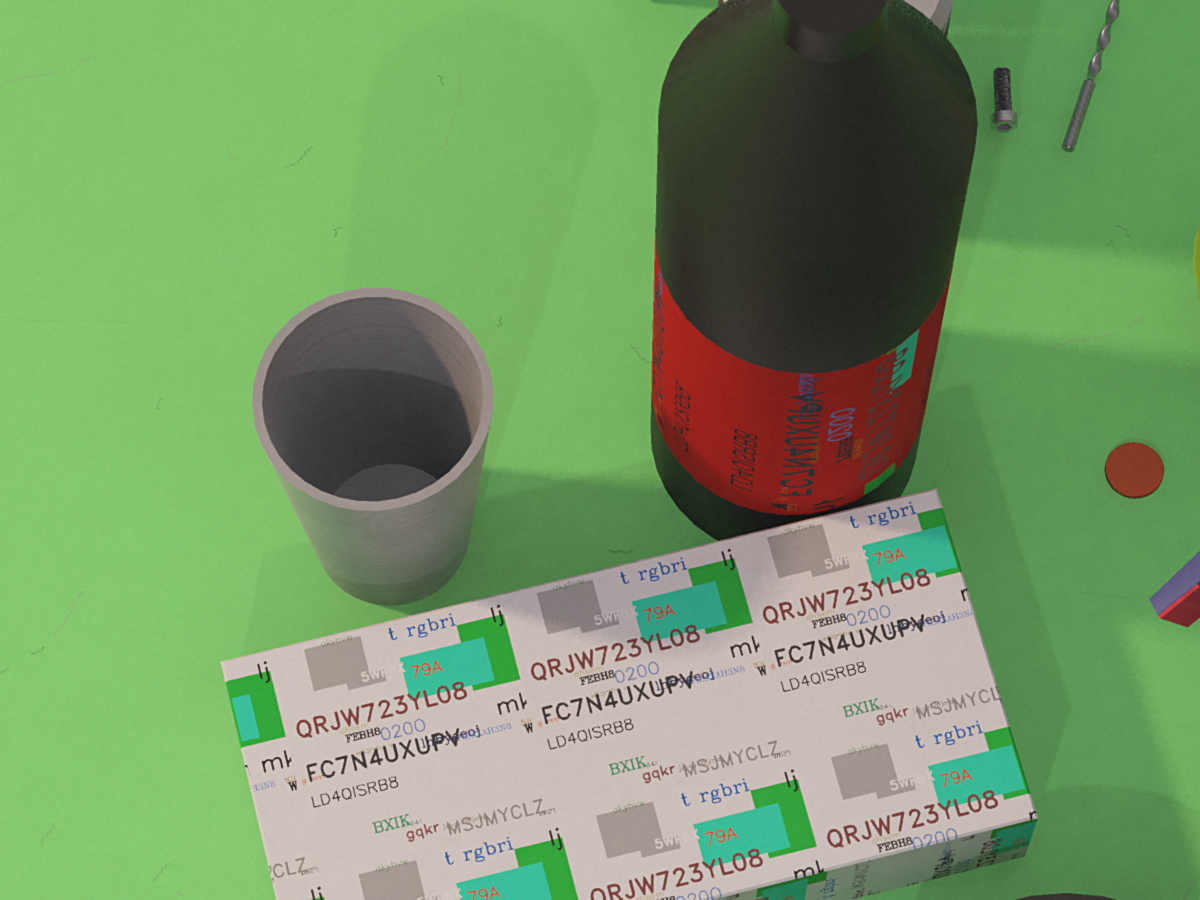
Q1. How far does the camera sit from the bolt @ (1003, 102) (m)? Round it.
A1. 1.4 m

Q2. Where along the depth axis is the coin @ (1134, 470), counting from the camera (m)? Round it.
A2. 1.3 m

Q3. depth of the box @ (650, 731)
Use m. Round it.
A3. 1.3 m

Q4. Is the gap between the camera and the cup @ (378, 436) smaller than 0.8 m?
A4. no

Q5. What is the Euclidean distance between the bolt @ (1003, 102) and the point at (321, 110) (m)? Round it.
A5. 0.2 m

Q6. Not the pixel distance, the real one: how far is the point at (848, 494) from the box @ (650, 731) (m)? Round it.
A6. 0.1 m

